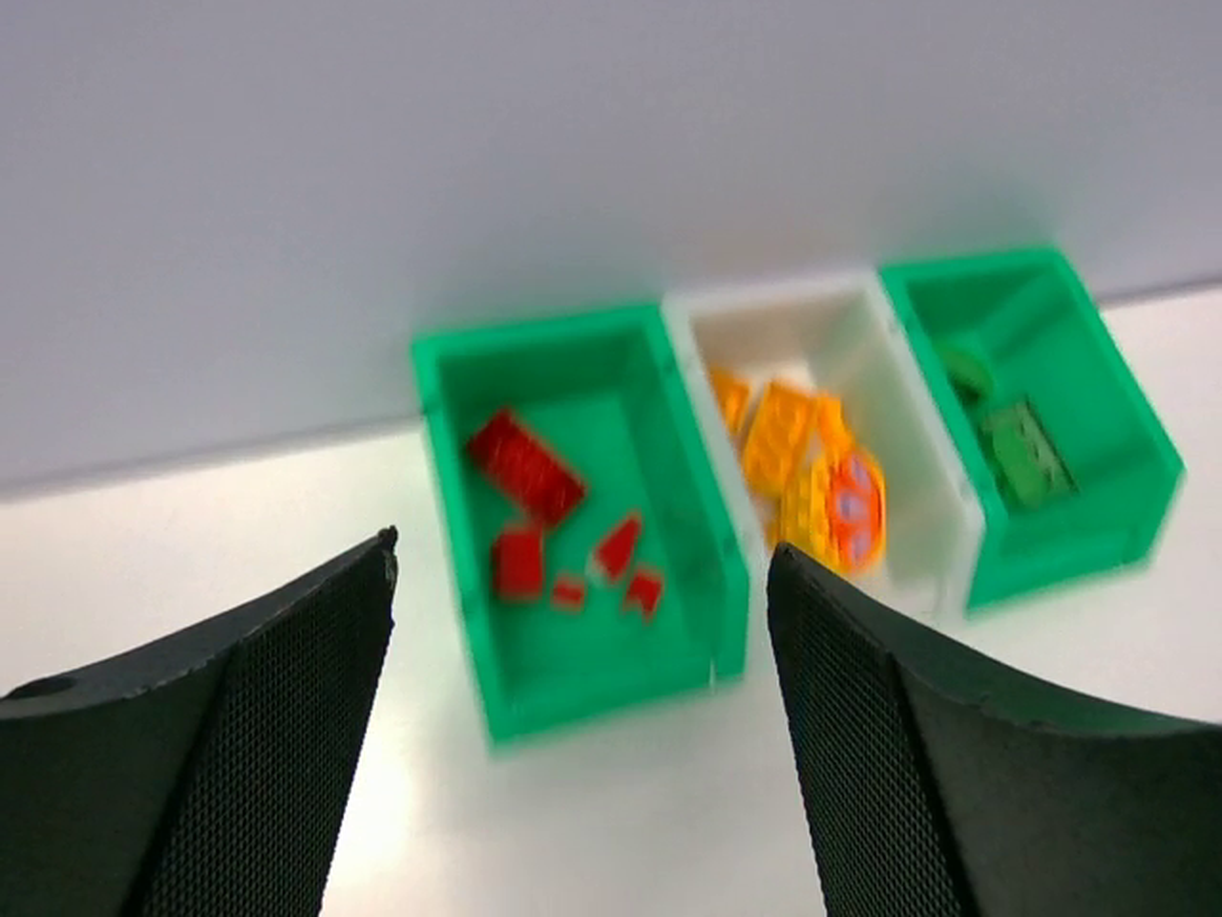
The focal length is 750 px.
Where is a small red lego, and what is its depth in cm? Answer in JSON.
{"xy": [520, 543], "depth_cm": 35.3}
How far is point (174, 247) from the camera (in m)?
0.25
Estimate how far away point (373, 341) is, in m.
0.33
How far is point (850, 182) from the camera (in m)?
0.32
